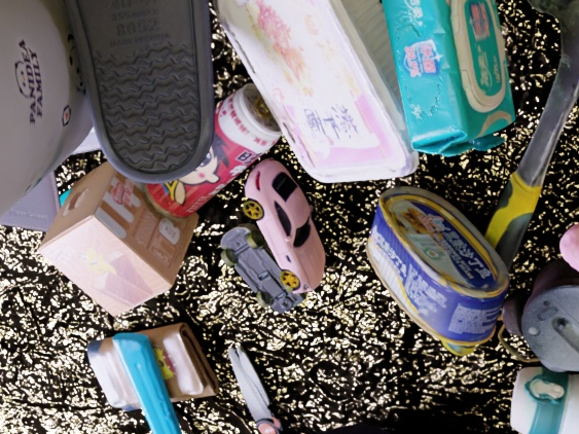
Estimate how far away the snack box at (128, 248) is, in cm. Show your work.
Edges: (60, 208), (176, 277)
Actual size ≈ 11.8 cm
Size in pixels = √((176 - 60)² + (277 - 208)²) = 135 px
Focal length ≈ 940 px
Depth = focal length · actual size / size in pixels = 940 · 11.8 / 135 = 82.2 cm
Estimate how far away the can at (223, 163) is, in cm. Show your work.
Edges: (153, 205), (267, 108)
Actual size ≈ 12.5 cm
Size in pixels = √((267 - 153)² + (205 - 108)²) = 150 px
Depth = focal length · actual size / size in pixels = 940 · 12.5 / 150 = 78.3 cm
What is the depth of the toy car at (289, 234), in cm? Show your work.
Edges: (253, 166), (319, 284)
Actual size ≈ 11.5 cm
Size in pixels = √((319 - 253)² + (284 - 166)²) = 135 px
Depth = focal length · actual size / size in pixels = 940 · 11.5 / 135 = 80.1 cm
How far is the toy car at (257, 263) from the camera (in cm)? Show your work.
Edges: (229, 230), (291, 309)
Actual size ≈ 9.0 cm
Size in pixels = √((291 - 229)² + (309 - 230)²) = 100 px
Depth = focal length · actual size / size in pixels = 940 · 9.0 / 100 = 84.6 cm
